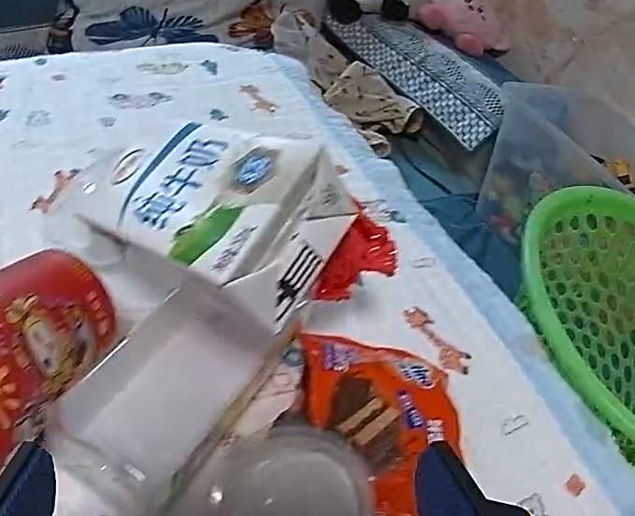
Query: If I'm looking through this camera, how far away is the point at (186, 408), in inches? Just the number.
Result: 8.9
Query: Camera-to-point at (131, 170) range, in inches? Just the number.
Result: 9.8
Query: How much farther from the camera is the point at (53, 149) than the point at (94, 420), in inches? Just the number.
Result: 6.5
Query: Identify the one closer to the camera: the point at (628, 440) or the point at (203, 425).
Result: point at (203, 425)
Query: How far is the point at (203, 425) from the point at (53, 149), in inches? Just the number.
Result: 10.3
